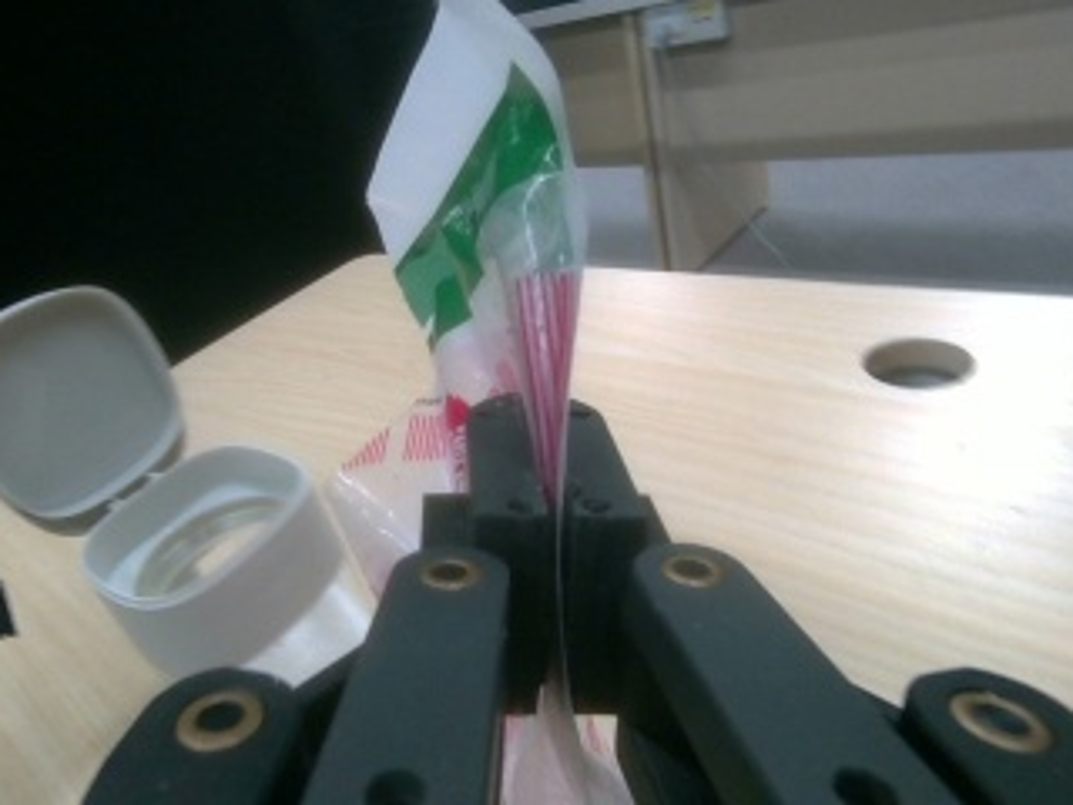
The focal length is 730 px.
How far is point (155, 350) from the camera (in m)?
0.285
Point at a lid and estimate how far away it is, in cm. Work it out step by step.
Location: (51, 394)
Endpoints: (0, 312), (119, 491)
Size in pixels = √((119 - 0)² + (491 - 312)²) = 215 px
Real size ≈ 7.7 cm
Depth = focal length × real size / size in pixels = 730 × 7.7 / 215 = 26.1 cm
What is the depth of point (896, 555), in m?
0.289
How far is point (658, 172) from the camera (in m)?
1.799
